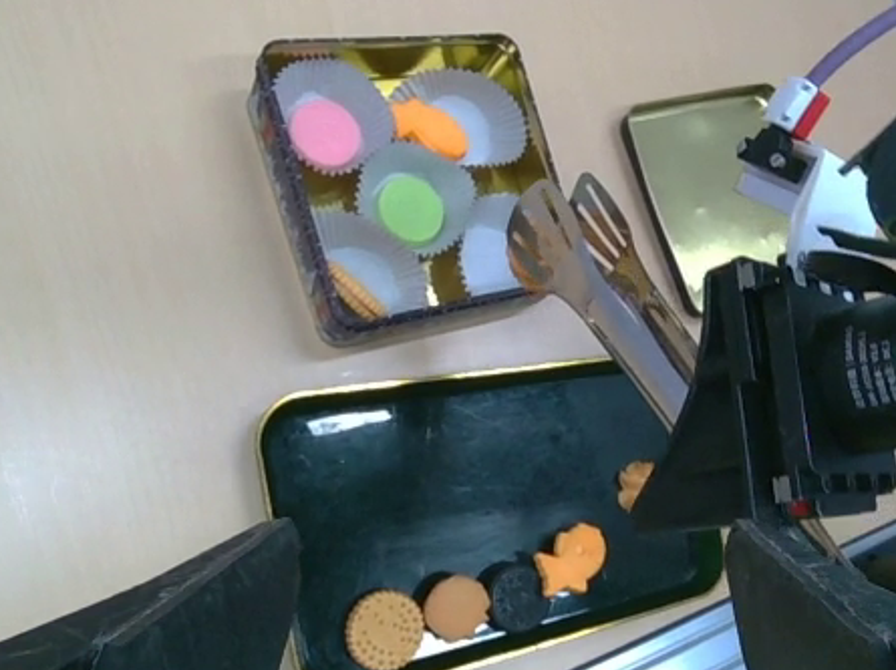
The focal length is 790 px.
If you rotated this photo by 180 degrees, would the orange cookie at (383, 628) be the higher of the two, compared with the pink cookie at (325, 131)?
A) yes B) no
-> A) yes
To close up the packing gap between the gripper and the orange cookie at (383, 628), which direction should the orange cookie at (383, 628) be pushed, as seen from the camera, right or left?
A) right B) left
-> A) right
